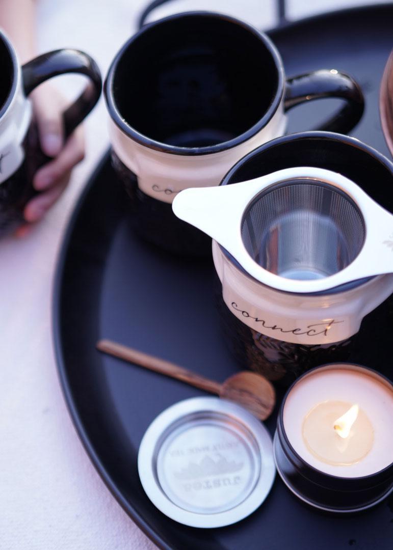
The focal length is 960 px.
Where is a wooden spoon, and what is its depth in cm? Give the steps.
Position in the image: (230, 387)
Opposite edges: (97, 345), (275, 401)
Apparent size = sqrt((275 - 97)**2 + (401 - 345)**2) = 187 px
Physical size ~ 9.8 cm
Depth = focal length * physical size / apparent size = 960 * 9.8 / 187 = 50.3 cm
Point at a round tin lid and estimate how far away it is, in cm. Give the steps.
Position in the image: (206, 462)
Opposite edges: (138, 453), (274, 472)
Apparent size = sqrt((274 - 138)**2 + (472 - 453)**2) = 137 px
Physical size ~ 6.9 cm
Depth = focal length * physical size / apparent size = 960 * 6.9 / 137 = 48.4 cm
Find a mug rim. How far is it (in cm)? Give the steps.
Position in the image: (204, 149)
Opposite edges: (108, 109), (283, 70)
Apparent size = sqrt((283 - 108)**2 + (109 - 70)**2) = 179 px
Physical size ~ 8.7 cm
Depth = focal length * physical size / apparent size = 960 * 8.7 / 179 = 46.7 cm
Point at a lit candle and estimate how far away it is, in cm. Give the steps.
Position in the image: (326, 412)
Opposite edges: (295, 384), (390, 462)
Apparent size = sqrt((390 - 295)**2 + (462 - 384)**2) = 123 px
Physical size ~ 5.9 cm
Depth = focal length * physical size / apparent size = 960 * 5.9 / 123 = 46.0 cm
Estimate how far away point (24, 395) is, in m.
0.546
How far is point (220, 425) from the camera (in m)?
0.498
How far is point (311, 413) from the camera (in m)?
0.464
